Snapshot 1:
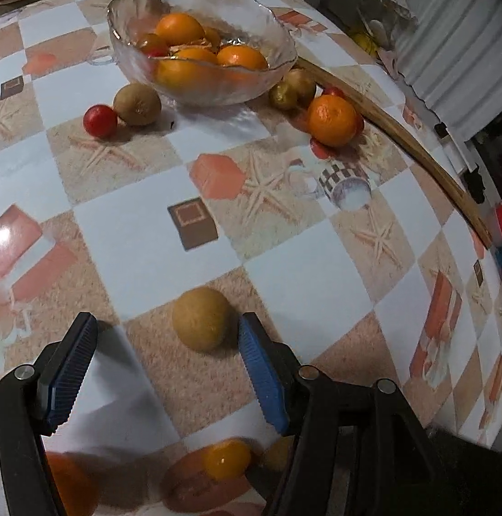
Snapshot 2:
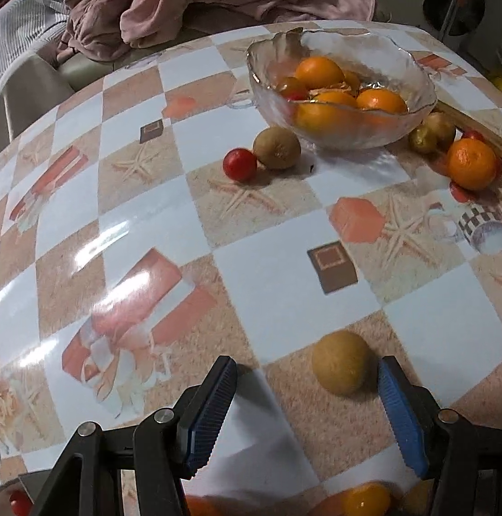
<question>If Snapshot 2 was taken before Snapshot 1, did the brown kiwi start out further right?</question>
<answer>Yes.</answer>
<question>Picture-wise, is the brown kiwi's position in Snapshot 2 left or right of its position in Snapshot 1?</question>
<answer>Right.</answer>
